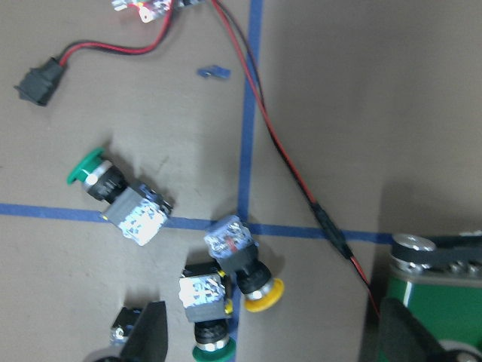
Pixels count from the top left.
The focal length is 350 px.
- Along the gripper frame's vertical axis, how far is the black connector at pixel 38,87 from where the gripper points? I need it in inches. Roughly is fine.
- Up by 5 in.
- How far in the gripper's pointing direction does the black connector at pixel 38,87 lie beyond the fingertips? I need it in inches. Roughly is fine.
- 5 in.
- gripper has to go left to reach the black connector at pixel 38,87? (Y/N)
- Y.
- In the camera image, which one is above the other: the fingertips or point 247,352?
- The fingertips.
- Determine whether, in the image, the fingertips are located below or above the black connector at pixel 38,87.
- Below.
